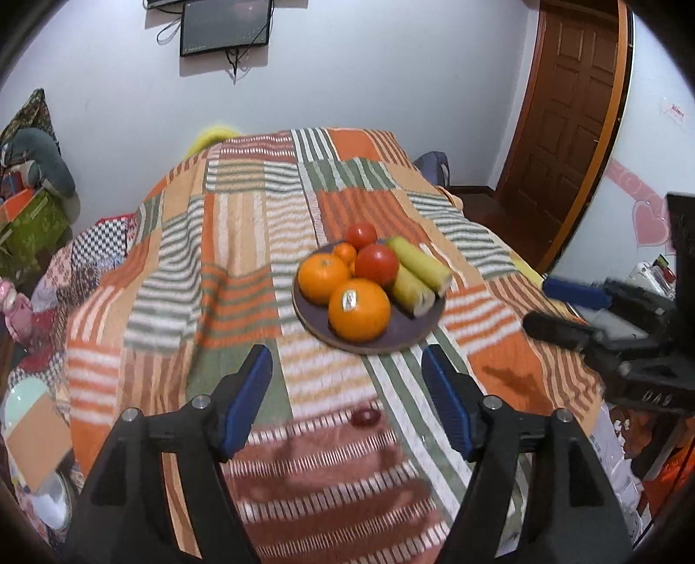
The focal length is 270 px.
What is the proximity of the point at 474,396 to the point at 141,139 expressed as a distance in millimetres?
1478

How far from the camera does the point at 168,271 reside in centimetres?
34.5

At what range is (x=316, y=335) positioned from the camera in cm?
29.3

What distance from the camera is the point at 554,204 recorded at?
4.854ft

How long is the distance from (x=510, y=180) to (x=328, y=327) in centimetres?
223.0

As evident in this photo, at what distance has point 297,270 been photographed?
13.83 inches

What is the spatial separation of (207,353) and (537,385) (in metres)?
0.387

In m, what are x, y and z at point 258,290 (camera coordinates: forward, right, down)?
(0.331, -0.116, 0.013)

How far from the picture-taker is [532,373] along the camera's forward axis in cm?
25.5

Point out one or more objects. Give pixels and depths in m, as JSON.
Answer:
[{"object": "bed", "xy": [243, 225], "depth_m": 0.422}, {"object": "plate", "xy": [370, 346], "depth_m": 0.275}]

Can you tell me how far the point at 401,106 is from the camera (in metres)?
1.305

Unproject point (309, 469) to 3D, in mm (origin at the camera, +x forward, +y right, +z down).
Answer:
(185, -33, 163)

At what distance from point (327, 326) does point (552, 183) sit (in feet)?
6.784

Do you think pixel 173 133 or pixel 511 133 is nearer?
pixel 173 133

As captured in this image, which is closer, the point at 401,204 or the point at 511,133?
the point at 401,204

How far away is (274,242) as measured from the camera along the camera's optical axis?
15.59 inches

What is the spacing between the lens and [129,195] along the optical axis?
0.997 metres

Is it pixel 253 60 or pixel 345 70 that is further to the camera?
pixel 345 70
